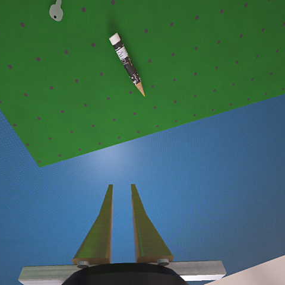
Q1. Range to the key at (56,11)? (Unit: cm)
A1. ~23.8 centimeters

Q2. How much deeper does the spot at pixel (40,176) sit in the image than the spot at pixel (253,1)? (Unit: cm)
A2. ~75.2 centimeters

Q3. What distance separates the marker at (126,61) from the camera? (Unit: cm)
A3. ~29.5 centimeters

